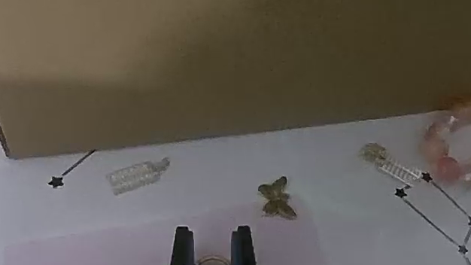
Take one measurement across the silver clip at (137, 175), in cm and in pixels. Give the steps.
Actual size ≈ 2.1 cm
Opposite edges: (110, 185), (169, 165)
Size in pixels = sqrt((169 - 110)^2 + (185 - 165)^2) = 62 px
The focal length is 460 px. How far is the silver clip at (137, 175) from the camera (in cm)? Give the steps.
Depth = focal length * actual size / size in pixels = 460 * 2.1 / 62 = 15.6 cm
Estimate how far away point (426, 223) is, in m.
0.150
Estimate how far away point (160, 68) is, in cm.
13.1
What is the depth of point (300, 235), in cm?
14.3
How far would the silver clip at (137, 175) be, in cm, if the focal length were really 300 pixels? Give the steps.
Depth = focal length * actual size / size in pixels = 300 * 2.1 / 62 = 10.2 cm
